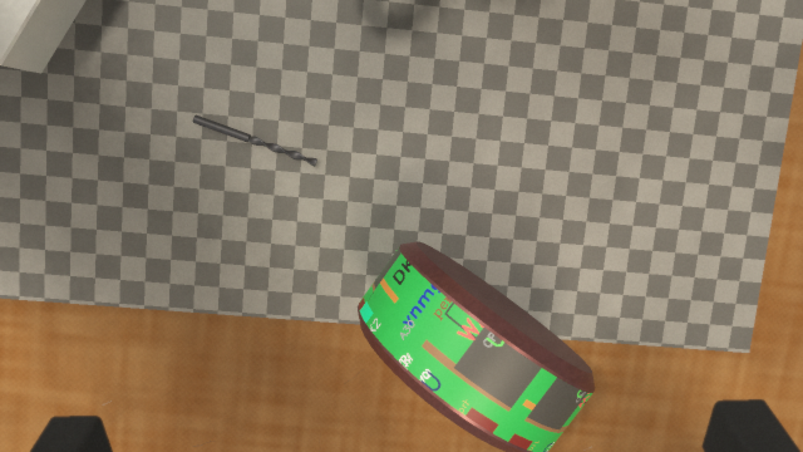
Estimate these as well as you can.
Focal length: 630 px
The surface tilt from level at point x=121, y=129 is 0 degrees.
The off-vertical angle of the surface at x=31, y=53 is 0 degrees.
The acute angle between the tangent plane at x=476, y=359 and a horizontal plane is 15 degrees.
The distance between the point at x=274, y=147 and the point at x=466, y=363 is 123 mm.
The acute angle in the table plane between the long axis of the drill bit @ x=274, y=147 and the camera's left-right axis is 20 degrees.
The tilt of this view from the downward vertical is 8 degrees.
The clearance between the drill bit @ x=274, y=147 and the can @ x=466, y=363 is 52 mm.
